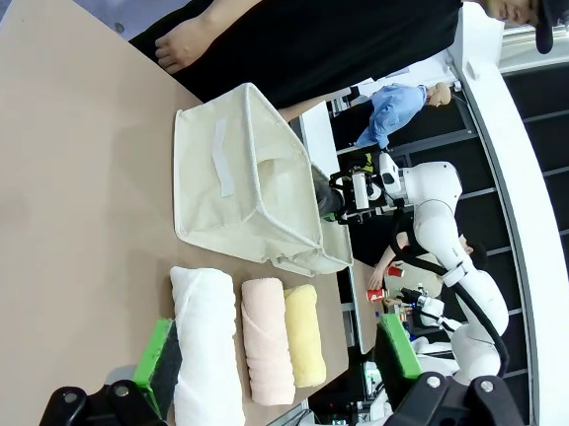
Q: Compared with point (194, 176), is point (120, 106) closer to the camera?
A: Yep
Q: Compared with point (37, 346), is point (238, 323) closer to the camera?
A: Nope
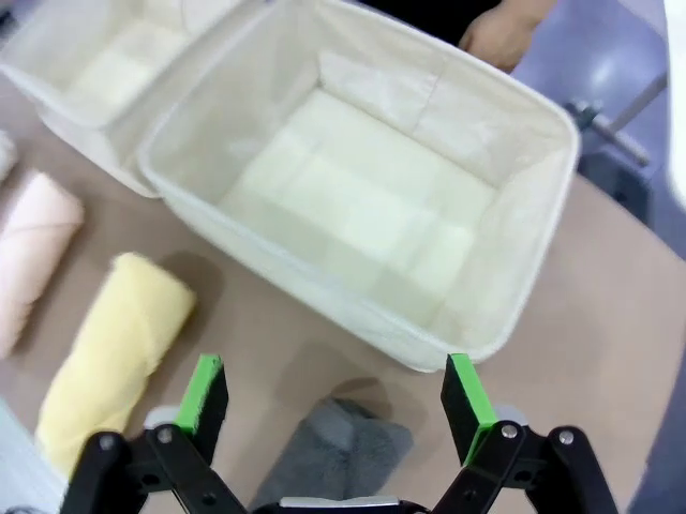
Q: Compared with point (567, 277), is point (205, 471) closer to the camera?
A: Yep
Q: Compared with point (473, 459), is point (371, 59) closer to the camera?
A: Nope
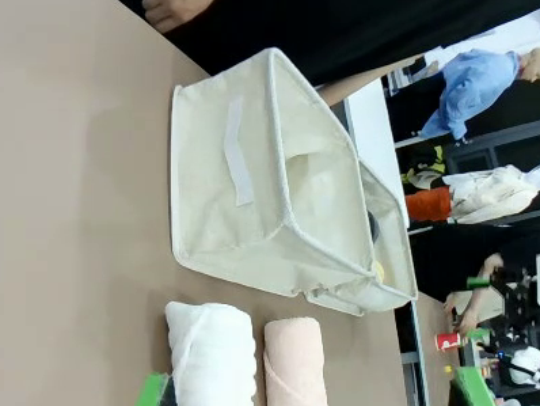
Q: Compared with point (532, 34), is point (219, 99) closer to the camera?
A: Yep
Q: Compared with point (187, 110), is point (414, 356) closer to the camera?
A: Nope
